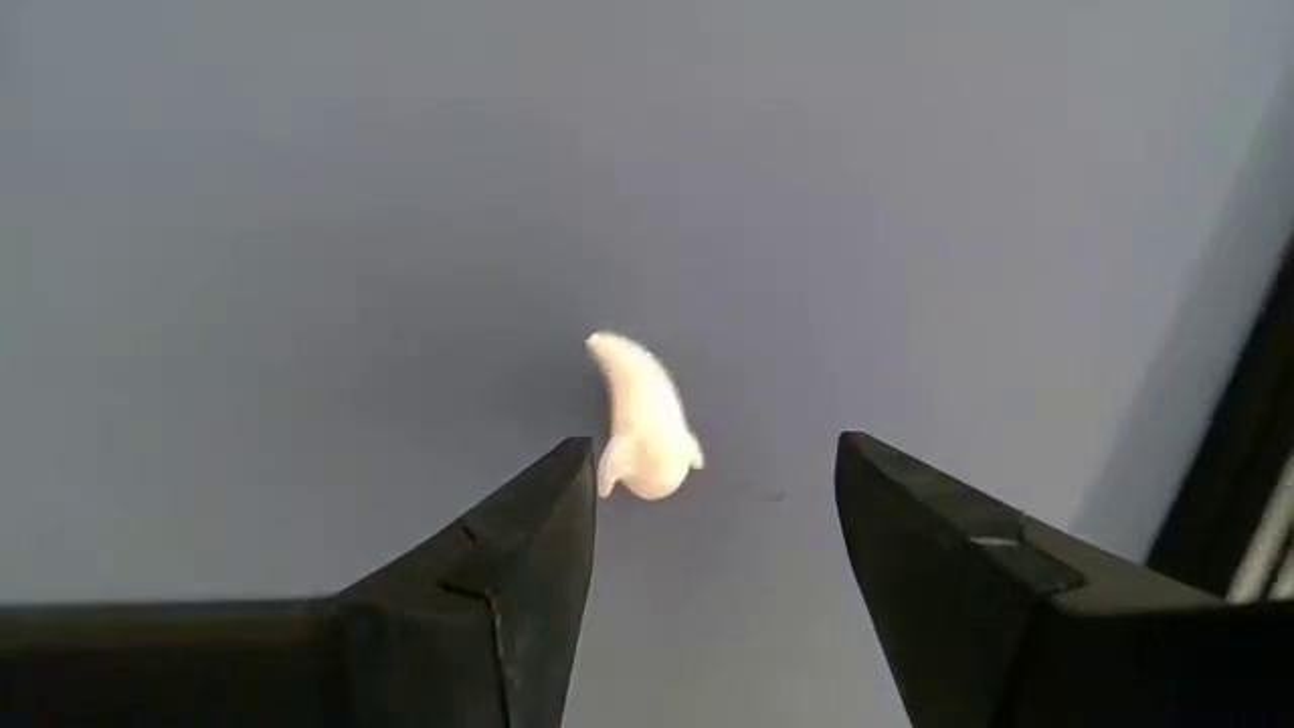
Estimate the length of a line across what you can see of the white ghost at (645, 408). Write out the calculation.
True span ≈ 2.9 cm
Endpoints: (641, 347), (652, 498)
Apparent span = √((652 - 641)² + (498 - 347)²) = 151 px
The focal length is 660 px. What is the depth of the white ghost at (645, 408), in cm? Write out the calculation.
Distance from the camera = focal length × true span / apparent span = 660 × 2.9 / 151 = 12.7 cm
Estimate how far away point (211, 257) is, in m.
0.106
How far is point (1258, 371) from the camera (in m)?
0.164
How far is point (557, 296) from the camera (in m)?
0.121
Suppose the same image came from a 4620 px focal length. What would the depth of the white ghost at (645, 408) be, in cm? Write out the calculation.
Distance from the camera = focal length × true span / apparent span = 4620 × 2.9 / 151 = 88.7 cm
